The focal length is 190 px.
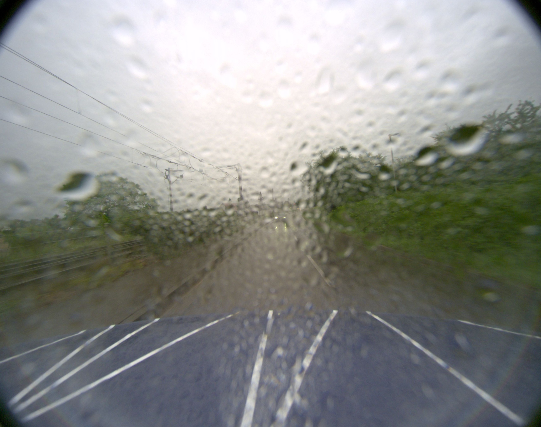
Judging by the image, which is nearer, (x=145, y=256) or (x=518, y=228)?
(x=518, y=228)

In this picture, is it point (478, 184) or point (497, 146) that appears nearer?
point (478, 184)

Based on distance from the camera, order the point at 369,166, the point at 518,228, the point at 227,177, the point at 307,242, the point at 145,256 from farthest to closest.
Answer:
the point at 369,166, the point at 227,177, the point at 307,242, the point at 145,256, the point at 518,228

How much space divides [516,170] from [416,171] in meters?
6.32

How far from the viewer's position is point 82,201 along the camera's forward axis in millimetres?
27415

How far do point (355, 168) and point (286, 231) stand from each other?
1339cm

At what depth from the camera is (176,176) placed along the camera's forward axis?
18.5 m

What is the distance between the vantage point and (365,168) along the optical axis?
27.4 meters

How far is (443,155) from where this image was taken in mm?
13253

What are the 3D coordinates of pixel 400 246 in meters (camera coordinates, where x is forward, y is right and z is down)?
(7.14, 4.83, 1.15)

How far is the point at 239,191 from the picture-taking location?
20983mm

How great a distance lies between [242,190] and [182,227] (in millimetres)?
13778

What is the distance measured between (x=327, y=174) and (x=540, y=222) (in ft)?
59.7

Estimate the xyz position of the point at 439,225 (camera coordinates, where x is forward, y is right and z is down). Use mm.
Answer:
(5565, 4918, 285)

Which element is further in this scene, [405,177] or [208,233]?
[405,177]

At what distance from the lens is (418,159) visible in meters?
16.1

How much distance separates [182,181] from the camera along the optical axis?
21535mm

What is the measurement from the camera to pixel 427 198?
8.90m

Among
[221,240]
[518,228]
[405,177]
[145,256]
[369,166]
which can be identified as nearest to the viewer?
[518,228]

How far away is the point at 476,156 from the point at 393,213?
8.48 m

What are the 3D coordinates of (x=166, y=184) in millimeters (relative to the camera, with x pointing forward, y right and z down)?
(21650, -12008, -3537)

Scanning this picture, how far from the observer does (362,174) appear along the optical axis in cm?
2530

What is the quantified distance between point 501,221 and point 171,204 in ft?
79.1
